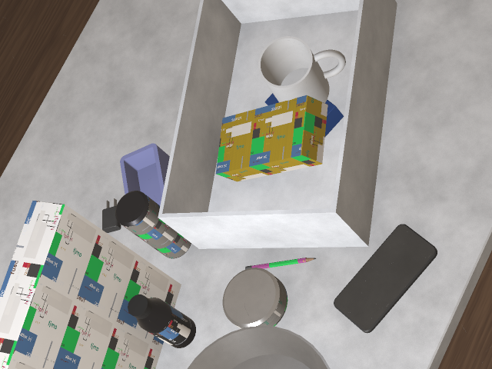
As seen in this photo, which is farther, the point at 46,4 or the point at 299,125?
the point at 46,4

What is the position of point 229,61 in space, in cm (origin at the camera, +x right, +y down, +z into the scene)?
(-2.5, -18.7, 171.1)

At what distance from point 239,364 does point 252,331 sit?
5.9cm

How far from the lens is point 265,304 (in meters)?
1.49

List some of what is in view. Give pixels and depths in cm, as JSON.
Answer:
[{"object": "bottle", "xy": [162, 320], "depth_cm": 149.0}, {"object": "pencil", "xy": [281, 263], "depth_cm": 153.9}]

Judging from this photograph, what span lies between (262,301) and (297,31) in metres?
0.44

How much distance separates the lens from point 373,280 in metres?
1.47

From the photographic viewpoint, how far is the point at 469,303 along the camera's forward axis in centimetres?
237.3

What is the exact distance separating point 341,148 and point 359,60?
0.14 m

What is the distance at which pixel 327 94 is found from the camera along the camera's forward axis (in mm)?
1574

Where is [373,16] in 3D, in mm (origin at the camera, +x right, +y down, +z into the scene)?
(177, -232, 1551)

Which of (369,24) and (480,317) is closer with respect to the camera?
(369,24)

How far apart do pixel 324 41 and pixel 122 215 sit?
0.41 metres

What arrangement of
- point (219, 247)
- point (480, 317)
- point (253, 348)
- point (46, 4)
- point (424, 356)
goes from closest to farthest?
point (424, 356)
point (253, 348)
point (219, 247)
point (480, 317)
point (46, 4)

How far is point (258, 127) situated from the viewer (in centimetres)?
156.2

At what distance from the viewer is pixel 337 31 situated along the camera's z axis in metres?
1.66

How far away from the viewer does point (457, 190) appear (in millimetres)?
1475

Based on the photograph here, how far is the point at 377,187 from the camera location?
1.53 metres
